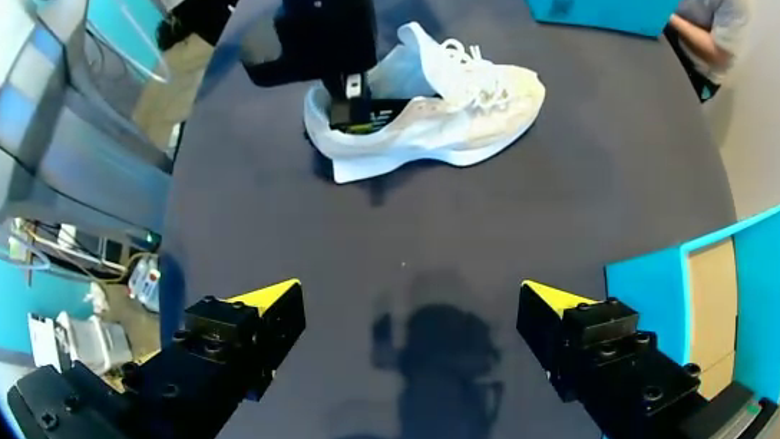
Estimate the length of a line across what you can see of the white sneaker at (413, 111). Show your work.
Actual size ≈ 21.5 cm
Edges: (331, 162), (492, 63)
Size in the image = √((492 − 331)² + (162 − 63)²) = 189 px
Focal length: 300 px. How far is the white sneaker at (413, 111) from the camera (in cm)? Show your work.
Depth = focal length × actual size ÷ size in the image = 300 × 21.5 ÷ 189 = 34.1 cm
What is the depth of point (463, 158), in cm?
35.2
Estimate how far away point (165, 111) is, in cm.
148.9
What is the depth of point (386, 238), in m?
0.341
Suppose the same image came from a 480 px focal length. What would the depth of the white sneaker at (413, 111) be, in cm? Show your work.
Depth = focal length × actual size ÷ size in the image = 480 × 21.5 ÷ 189 = 54.6 cm
